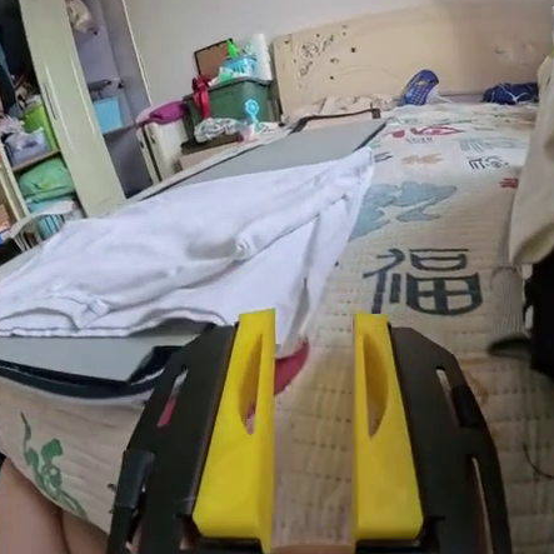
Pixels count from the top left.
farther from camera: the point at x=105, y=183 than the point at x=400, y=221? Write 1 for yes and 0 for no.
1
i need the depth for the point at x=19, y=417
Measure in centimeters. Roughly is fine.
35 cm
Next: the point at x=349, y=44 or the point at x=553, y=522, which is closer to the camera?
the point at x=553, y=522
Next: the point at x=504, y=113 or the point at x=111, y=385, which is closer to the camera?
the point at x=111, y=385
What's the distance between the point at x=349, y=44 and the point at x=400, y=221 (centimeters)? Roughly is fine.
280 cm
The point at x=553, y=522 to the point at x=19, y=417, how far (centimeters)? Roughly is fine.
52 cm
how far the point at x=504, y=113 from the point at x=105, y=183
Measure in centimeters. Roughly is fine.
343 cm
